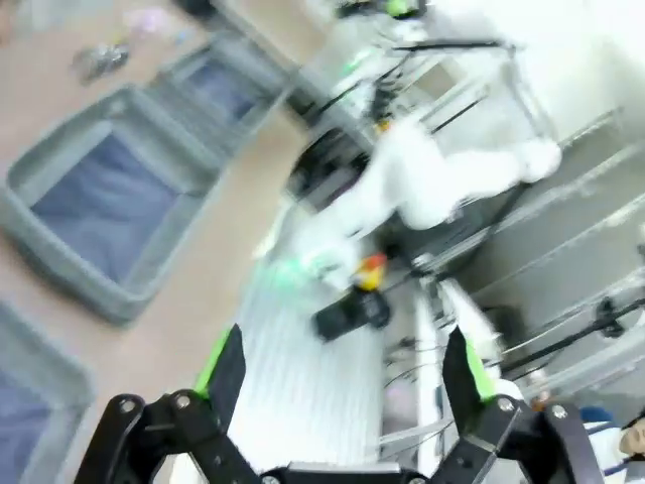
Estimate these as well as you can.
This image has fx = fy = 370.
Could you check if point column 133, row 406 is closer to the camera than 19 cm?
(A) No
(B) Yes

(B)

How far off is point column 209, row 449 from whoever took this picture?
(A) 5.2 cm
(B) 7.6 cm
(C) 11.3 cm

(B)

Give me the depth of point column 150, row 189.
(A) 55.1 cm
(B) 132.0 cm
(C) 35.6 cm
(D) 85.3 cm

(A)

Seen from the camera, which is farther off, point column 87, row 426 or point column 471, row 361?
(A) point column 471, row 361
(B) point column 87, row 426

(B)

